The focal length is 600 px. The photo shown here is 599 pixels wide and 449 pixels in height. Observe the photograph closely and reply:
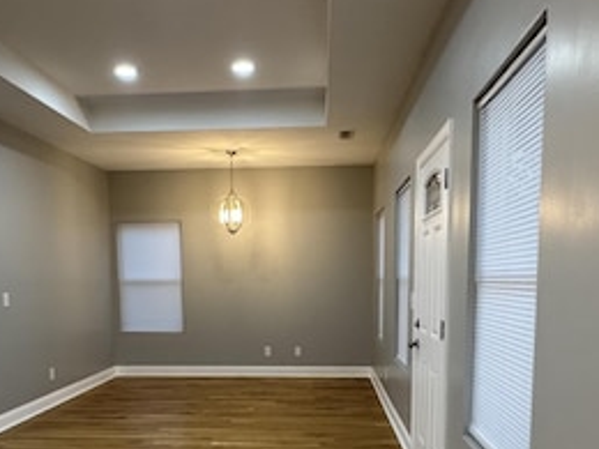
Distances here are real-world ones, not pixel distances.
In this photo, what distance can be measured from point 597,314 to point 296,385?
6.01m

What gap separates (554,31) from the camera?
6.11ft

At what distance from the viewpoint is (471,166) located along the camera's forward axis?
284 cm

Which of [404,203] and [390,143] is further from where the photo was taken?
[390,143]

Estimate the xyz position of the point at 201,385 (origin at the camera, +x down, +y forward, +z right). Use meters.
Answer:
(2.05, 7.16, -1.23)

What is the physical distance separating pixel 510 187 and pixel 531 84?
380 mm

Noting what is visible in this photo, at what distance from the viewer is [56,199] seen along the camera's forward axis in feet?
21.7

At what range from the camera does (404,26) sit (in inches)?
149

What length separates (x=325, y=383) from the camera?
734 centimetres

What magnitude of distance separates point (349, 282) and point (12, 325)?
4.19m

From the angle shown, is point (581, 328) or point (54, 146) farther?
point (54, 146)

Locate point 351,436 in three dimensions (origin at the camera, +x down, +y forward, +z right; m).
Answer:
(1.84, 4.87, 0.44)

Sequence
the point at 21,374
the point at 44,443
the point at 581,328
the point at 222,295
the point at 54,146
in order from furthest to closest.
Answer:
1. the point at 222,295
2. the point at 54,146
3. the point at 21,374
4. the point at 44,443
5. the point at 581,328

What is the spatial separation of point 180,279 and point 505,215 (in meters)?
6.18

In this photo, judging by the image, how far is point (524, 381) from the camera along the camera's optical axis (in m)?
2.08

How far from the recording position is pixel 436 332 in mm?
3424

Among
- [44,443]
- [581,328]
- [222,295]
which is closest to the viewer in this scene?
[581,328]

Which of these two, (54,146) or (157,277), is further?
(157,277)

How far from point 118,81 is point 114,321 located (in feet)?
12.1

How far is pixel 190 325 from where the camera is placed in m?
7.98

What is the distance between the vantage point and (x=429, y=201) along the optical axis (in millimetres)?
3834

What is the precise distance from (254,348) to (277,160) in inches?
97.3

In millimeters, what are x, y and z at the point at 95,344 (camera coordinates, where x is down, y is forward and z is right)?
(1578, 7397, -2626)
